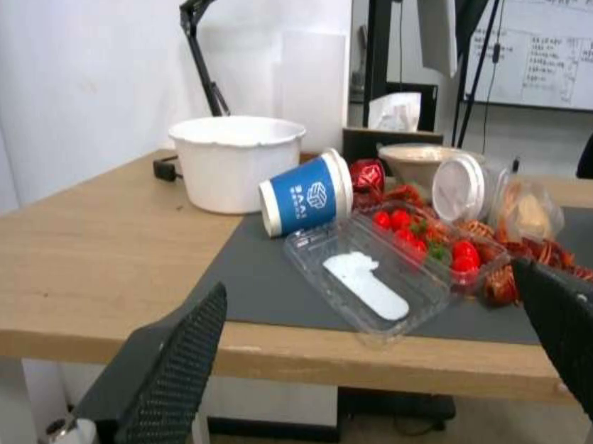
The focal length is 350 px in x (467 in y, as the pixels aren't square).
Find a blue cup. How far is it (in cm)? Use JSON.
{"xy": [303, 198], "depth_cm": 45.1}
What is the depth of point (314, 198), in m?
0.454
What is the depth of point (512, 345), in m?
0.305
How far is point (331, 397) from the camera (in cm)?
110.5
